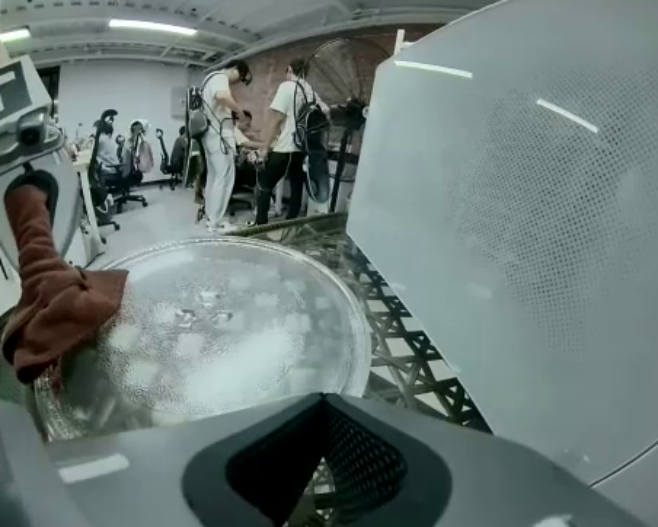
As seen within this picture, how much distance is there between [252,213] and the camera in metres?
2.82

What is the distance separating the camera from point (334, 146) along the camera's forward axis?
2.34m

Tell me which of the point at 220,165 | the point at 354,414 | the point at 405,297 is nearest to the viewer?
the point at 354,414

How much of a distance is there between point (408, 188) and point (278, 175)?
6.452 ft

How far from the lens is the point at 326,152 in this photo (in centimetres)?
191.4

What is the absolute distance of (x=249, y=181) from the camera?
249.7 centimetres

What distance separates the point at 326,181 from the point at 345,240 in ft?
5.78

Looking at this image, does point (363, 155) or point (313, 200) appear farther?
point (313, 200)

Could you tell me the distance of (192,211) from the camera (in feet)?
8.63

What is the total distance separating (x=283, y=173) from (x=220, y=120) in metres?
0.76

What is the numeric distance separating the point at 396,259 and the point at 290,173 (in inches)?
80.71

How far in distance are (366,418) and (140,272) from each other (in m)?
0.26

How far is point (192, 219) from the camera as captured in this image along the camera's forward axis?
2.39m

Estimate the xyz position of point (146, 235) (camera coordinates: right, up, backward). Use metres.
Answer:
(-1.834, 0.328, -1.843)

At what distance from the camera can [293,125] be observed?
171.8 centimetres

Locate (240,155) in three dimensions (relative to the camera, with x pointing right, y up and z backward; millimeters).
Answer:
(-904, 1140, -2102)

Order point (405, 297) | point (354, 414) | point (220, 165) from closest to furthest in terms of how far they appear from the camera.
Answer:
point (354, 414) → point (405, 297) → point (220, 165)

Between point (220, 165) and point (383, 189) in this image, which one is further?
point (220, 165)

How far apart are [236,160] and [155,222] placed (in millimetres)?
1246

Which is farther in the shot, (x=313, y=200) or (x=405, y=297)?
(x=313, y=200)

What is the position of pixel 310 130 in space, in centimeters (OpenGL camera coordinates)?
(-15.4, 114.5, -175.4)

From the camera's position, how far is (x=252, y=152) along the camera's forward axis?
6.045 ft

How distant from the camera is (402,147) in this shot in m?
0.20
